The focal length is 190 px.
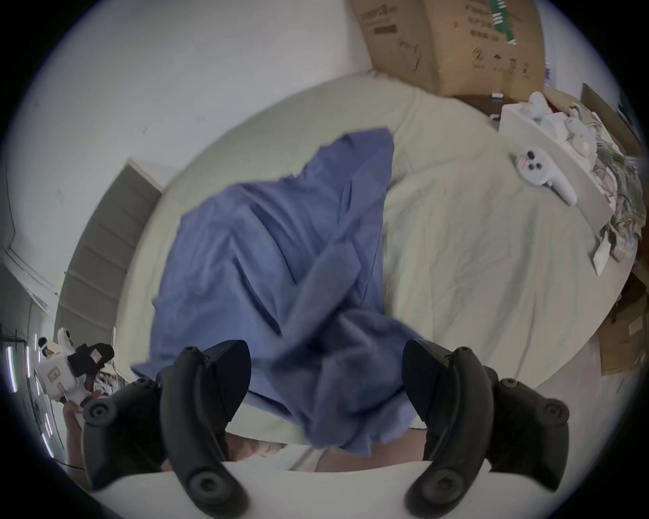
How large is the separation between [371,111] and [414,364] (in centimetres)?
51.1

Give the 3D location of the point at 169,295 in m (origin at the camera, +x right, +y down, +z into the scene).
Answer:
(-0.360, 0.082, 0.347)

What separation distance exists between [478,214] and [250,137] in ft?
2.356

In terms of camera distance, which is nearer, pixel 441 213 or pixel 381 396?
pixel 381 396

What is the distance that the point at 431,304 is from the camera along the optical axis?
0.169m

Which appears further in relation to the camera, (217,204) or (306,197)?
(217,204)

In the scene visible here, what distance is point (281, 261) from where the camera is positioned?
25.6 cm

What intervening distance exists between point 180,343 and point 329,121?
59.8 centimetres

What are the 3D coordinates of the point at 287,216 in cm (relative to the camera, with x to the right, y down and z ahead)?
(-5.8, -6.8, 29.2)

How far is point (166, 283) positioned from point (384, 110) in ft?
2.239

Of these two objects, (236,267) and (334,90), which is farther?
(334,90)

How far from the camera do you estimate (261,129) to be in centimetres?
57.6

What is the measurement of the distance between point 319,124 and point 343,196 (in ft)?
0.982

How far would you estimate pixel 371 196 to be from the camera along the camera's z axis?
247 mm

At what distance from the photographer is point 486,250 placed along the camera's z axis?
0.166 meters

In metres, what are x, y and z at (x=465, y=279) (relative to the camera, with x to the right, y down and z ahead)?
(0.148, 0.021, 0.165)

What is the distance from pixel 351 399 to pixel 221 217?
0.403 meters

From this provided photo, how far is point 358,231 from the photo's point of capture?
0.233m

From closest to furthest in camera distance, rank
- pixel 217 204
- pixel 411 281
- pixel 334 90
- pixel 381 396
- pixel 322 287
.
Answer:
pixel 381 396 < pixel 411 281 < pixel 322 287 < pixel 217 204 < pixel 334 90

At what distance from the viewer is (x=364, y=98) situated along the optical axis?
0.422m

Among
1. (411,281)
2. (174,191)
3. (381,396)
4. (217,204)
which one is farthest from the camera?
(174,191)

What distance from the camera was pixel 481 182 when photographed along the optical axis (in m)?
0.198

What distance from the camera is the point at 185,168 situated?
0.901 meters
